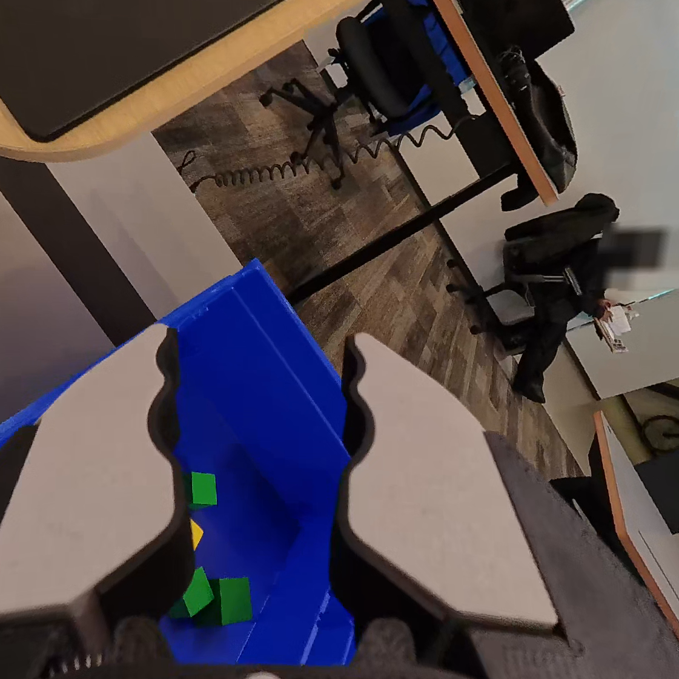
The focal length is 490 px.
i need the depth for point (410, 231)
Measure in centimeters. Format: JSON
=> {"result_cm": 186.4}
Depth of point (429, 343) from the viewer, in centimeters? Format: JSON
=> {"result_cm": 327.2}
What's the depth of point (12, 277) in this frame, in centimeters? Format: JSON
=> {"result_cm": 27.2}
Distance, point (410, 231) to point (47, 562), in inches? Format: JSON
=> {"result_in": 73.6}
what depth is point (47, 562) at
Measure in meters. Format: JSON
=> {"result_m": 0.060}
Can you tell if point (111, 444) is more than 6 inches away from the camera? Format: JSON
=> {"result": false}
